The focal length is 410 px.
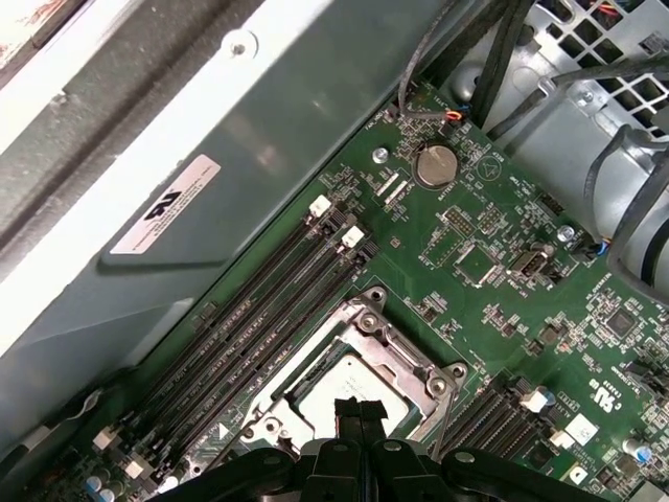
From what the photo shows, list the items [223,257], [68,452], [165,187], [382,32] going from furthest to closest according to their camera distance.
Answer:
[68,452]
[223,257]
[382,32]
[165,187]

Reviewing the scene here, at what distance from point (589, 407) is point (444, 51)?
200 millimetres

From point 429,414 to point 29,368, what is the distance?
0.166 meters

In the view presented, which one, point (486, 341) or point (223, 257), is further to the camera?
point (486, 341)

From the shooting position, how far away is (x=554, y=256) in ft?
0.677

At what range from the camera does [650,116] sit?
20.4cm

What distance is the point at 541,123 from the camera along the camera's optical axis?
221 mm

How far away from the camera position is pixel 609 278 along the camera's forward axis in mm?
207

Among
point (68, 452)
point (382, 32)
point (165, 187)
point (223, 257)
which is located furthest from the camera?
point (68, 452)

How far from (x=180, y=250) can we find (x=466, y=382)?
153mm

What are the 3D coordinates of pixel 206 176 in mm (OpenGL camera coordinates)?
(-32, 20, -101)

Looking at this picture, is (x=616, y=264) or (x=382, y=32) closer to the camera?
(x=382, y=32)

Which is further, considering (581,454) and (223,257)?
(581,454)

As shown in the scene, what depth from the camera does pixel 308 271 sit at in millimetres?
204

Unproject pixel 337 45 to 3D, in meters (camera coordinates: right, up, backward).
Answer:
(0.001, 0.055, -0.108)

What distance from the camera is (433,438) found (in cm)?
20.5

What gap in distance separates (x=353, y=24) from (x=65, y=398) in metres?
0.177

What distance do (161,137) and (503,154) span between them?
0.188m

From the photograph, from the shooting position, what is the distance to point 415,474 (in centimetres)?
9.6

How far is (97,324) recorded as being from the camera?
12.8 centimetres

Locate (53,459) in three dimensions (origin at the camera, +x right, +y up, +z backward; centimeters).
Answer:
(-14.2, -10.3, -20.6)

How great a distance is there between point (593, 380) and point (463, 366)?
67 mm

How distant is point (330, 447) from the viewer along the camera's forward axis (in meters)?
0.110
